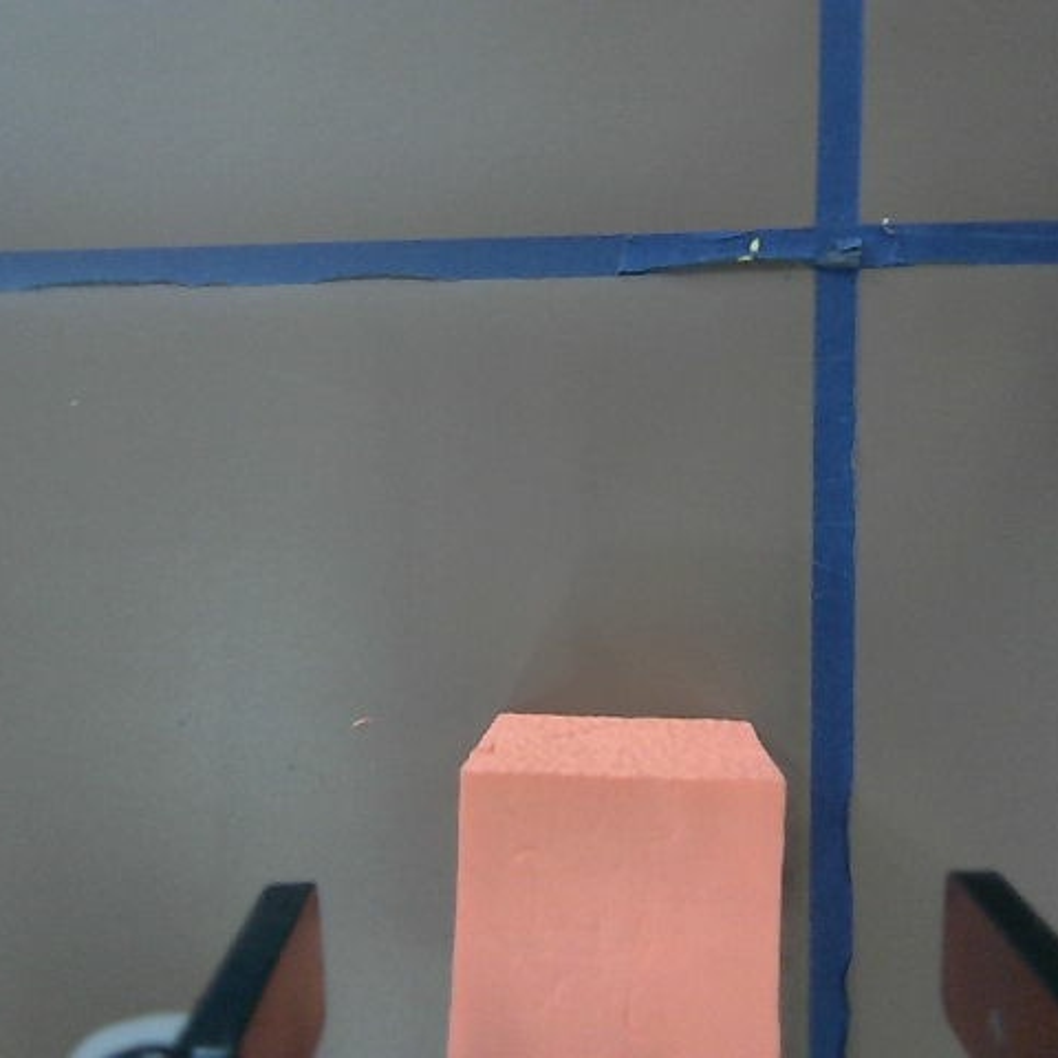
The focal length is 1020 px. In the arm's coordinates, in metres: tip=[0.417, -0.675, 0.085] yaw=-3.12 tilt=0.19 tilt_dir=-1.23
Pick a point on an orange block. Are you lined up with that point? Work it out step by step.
Orange block: pixel (620, 854)
Spot straight below the gripper: (624, 863)
Error right in the picture ≈ -0.001 m
Error up in the picture ≈ 0.002 m
Picture right, in the arm's axes = (cos(yaw), sin(yaw)) = (cos(-3.12), sin(-3.12)) = (-1.000, -0.022)
Picture up, in the arm's axes = (-sin(yaw), cos(yaw)) = (0.022, -1.000)
Move = error right × picture right + error up × picture up = -0.001 × (-1.000, -0.022) + 0.002 × (0.022, -1.000) = (0.001, -0.002) m
Goal = tip + move = (0.417, -0.675) + (0.001, -0.002) = (0.418, -0.677) m
Distance to move = √(0.001² + (-0.002)²) = 0.002 m
Lined up (within 0.02 m)? 0.002 < 0.02, so yes
